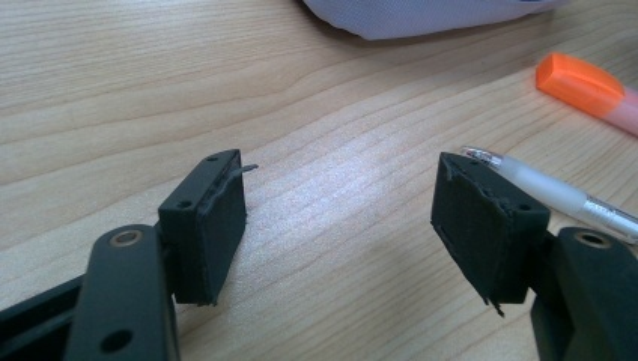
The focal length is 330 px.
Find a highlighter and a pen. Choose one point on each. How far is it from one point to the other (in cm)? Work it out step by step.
Highlighter: at (571, 78), depth ≈ 17.6 cm
Pen: at (562, 196), depth ≈ 13.5 cm
Gap across the image ≈ 7.1 cm
Depth gap = 17.6 - 13.5 = 4.1 cm
Total distance = √(gap across the image² + depth gap²) = √(7.1² + 4.1²) = 8.2 cm
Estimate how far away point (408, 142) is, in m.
0.14
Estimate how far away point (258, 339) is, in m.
0.09
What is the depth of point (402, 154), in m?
0.14
